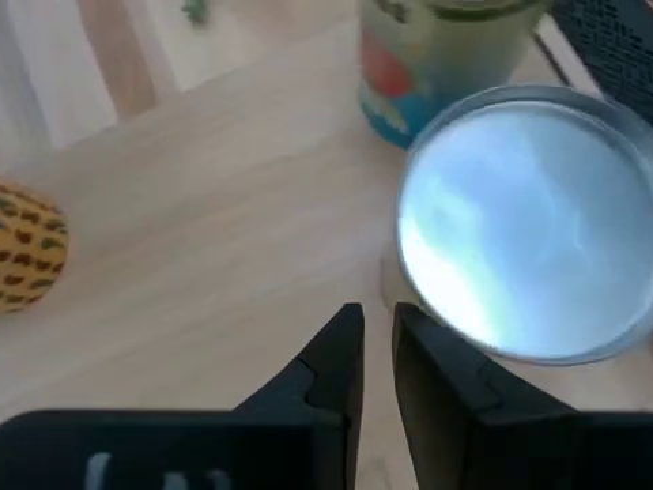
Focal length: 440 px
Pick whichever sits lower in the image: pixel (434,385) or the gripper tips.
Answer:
Pixel (434,385)
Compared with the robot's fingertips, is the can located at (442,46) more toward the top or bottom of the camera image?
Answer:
Top
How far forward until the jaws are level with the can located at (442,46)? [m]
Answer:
0.055 m
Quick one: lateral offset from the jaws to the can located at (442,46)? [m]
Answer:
0.022 m right
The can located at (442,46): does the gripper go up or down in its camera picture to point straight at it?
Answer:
Up
